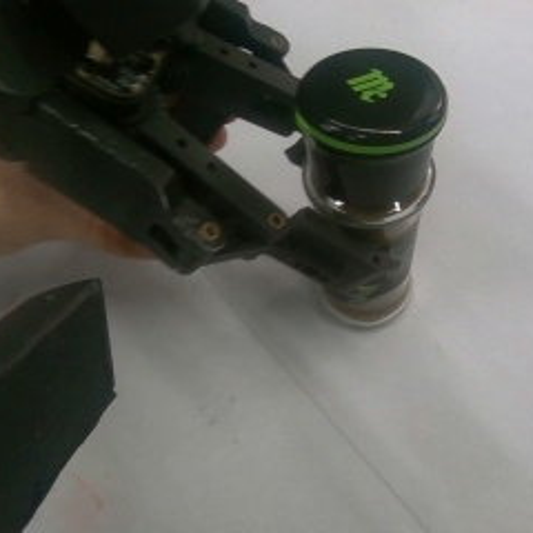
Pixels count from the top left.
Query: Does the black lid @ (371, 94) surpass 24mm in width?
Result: yes
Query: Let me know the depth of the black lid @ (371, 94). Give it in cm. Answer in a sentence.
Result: The z-distance from the camera to the black lid @ (371, 94) is 12.6cm.
